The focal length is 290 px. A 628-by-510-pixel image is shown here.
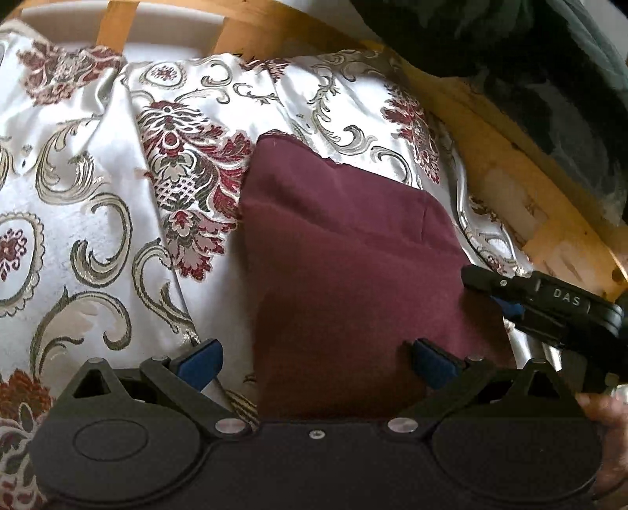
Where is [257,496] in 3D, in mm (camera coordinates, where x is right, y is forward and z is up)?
(-10, 39, -39)

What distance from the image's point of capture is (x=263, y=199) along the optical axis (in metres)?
0.22

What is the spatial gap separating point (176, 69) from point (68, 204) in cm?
24.9

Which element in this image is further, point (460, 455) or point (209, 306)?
point (209, 306)

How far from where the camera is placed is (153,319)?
5.90 inches

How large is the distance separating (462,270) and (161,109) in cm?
31.2

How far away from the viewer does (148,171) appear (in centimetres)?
18.4

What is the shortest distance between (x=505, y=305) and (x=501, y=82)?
15.24 inches

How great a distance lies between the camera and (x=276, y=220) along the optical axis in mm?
197

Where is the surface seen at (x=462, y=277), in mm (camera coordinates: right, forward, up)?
(119, 221, -4)

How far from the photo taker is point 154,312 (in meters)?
0.15

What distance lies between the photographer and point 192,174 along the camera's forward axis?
0.686 ft

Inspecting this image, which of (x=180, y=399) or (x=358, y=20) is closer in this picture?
(x=180, y=399)

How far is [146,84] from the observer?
241 mm

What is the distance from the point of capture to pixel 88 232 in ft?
0.48

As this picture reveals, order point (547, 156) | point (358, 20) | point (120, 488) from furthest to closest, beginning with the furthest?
point (358, 20), point (547, 156), point (120, 488)

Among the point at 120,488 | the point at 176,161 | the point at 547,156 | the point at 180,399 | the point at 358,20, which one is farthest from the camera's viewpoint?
the point at 358,20

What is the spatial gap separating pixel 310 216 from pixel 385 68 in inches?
14.33

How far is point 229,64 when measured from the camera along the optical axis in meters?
0.32

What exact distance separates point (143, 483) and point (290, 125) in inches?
12.95

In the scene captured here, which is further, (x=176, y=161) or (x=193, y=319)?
(x=176, y=161)

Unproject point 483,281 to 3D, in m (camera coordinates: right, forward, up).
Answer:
(0.132, 0.209, -0.007)

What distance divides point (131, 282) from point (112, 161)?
3.97 inches
